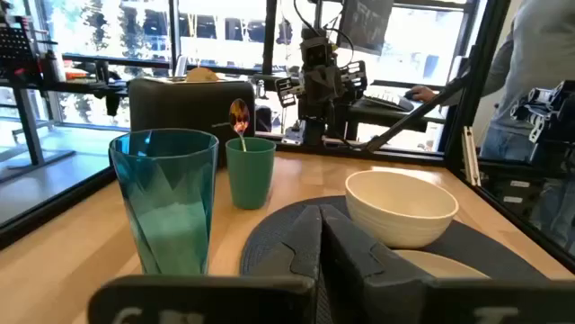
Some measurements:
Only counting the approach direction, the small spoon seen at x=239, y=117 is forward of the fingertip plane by 37.8 cm.
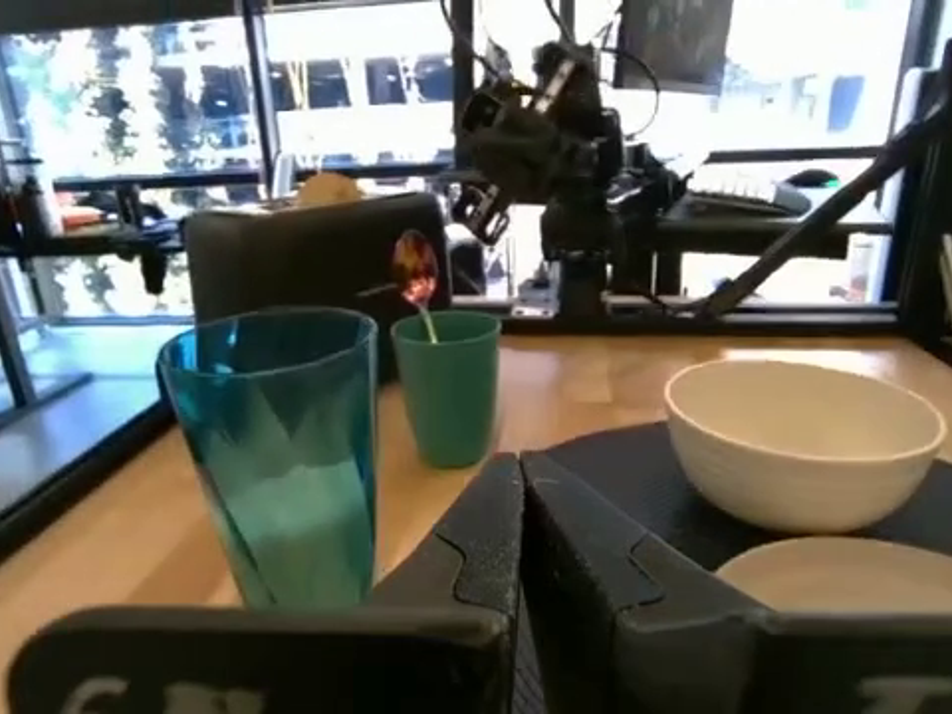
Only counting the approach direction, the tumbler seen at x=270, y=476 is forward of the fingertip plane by 12.5 cm.
